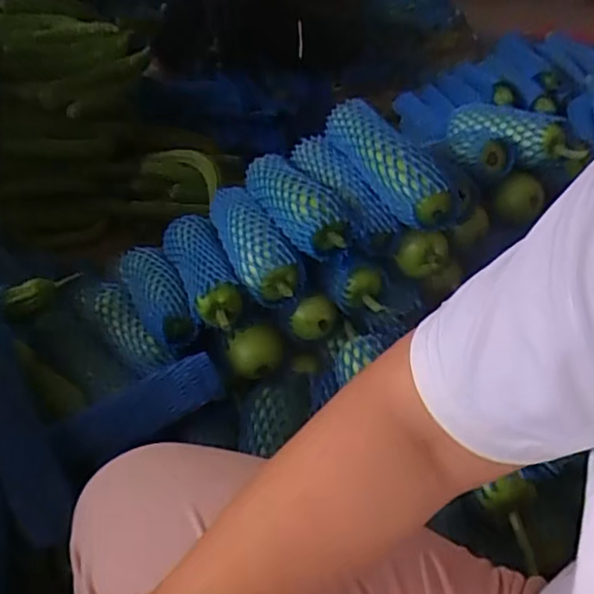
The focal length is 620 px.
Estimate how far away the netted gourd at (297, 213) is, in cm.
73.7
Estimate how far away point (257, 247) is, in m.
0.723
